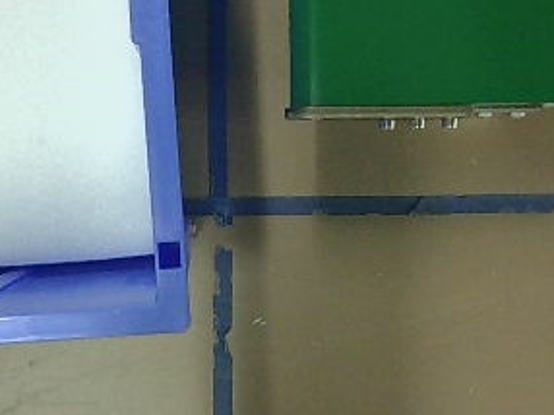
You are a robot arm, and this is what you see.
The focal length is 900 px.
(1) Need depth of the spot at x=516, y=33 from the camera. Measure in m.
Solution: About 0.409 m
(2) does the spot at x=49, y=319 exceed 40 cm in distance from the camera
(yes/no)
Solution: No
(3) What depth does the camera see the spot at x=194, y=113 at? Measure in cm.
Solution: About 47.0 cm
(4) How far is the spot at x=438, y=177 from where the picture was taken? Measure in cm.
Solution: About 48.0 cm
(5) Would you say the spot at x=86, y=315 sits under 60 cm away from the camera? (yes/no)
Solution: Yes
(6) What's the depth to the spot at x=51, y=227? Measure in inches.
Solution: About 17.0 in
